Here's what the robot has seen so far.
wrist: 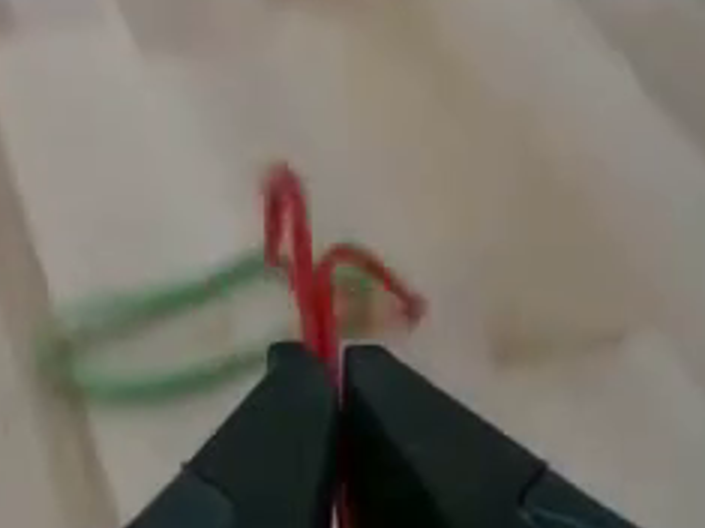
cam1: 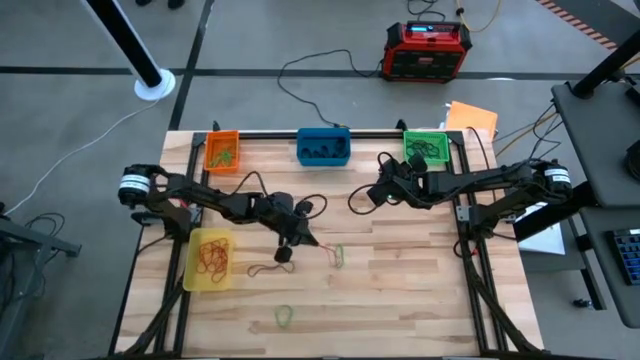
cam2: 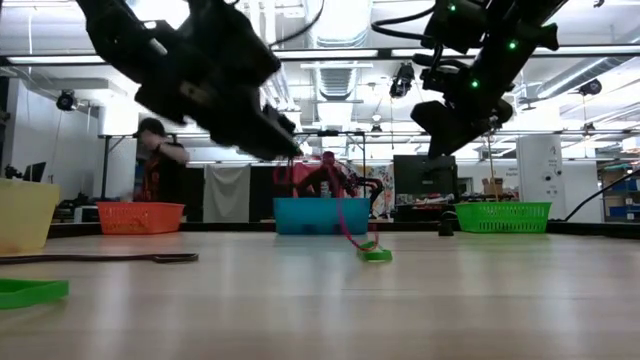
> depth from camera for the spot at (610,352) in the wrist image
Estimated at 23.0 cm.
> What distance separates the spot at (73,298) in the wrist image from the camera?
About 21.7 cm from the camera.
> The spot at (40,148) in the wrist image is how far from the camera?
Its depth is about 24.1 cm.
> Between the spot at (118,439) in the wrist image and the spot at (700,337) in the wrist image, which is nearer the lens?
Going with the spot at (118,439) in the wrist image.
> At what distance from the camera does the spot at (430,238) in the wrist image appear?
I'd estimate 24.3 cm.
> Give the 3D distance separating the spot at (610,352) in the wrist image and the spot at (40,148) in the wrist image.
Estimated: 14.7 cm.
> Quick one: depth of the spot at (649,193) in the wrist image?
The camera is 26.2 cm from the spot at (649,193) in the wrist image.
